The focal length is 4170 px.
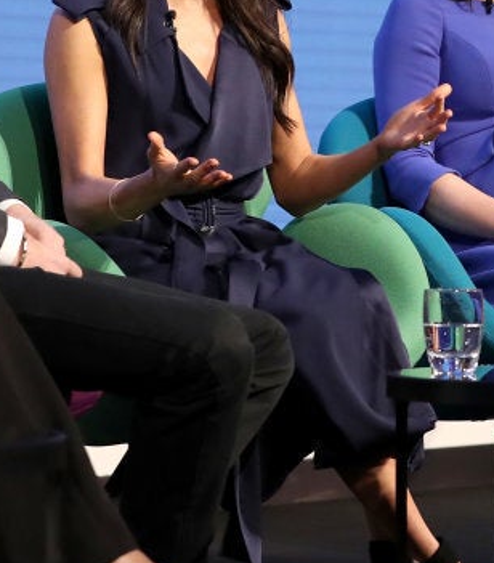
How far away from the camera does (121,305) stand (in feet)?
17.9

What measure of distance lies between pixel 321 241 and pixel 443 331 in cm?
165

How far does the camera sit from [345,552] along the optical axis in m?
8.83

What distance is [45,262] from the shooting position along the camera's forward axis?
19.4 ft

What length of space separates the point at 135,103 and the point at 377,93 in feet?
3.95

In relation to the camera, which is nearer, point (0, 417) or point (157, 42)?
point (0, 417)

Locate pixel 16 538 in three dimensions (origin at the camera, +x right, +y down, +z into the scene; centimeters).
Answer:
(-24, 27, 444)

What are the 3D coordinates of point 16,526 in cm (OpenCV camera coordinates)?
(-24, 26, 444)

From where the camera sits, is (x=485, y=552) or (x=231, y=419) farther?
(x=485, y=552)

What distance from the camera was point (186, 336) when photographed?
17.9ft

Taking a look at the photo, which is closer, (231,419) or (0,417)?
(0,417)

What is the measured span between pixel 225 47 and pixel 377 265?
1.53 ft

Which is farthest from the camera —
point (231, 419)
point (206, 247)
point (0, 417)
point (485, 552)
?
point (485, 552)

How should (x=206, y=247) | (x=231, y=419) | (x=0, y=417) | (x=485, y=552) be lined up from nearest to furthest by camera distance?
1. (x=0, y=417)
2. (x=231, y=419)
3. (x=206, y=247)
4. (x=485, y=552)

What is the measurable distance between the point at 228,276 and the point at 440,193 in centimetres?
127

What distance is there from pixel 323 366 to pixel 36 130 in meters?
1.14

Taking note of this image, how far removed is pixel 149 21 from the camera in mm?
7112

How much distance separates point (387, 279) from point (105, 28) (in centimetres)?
64

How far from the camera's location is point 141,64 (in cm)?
700

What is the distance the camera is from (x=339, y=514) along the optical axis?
33.0 feet

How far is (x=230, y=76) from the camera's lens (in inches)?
279

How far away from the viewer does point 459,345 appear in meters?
5.57

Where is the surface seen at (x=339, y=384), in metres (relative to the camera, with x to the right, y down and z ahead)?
(0.14, 0.15, 6.23)
